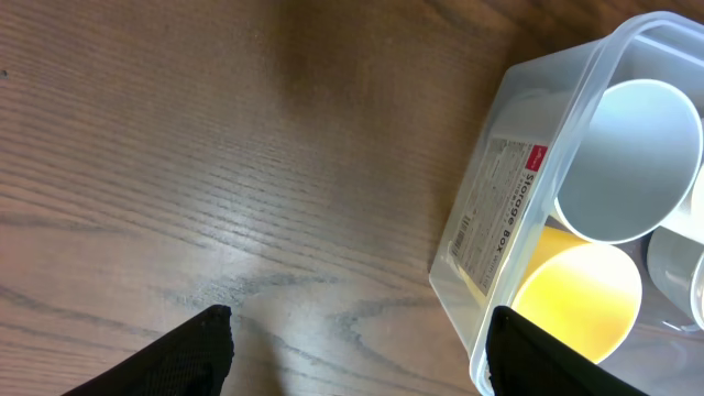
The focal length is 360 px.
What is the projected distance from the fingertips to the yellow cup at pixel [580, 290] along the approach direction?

8.9 centimetres

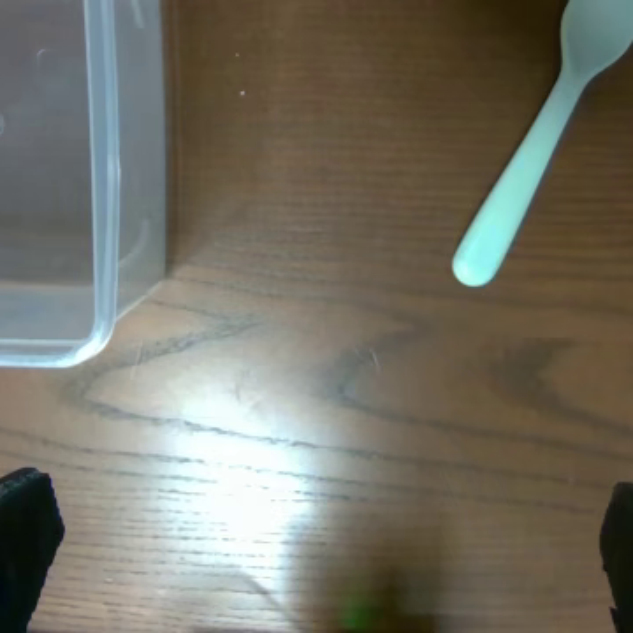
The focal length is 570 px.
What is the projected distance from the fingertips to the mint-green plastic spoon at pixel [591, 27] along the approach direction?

20.8 centimetres

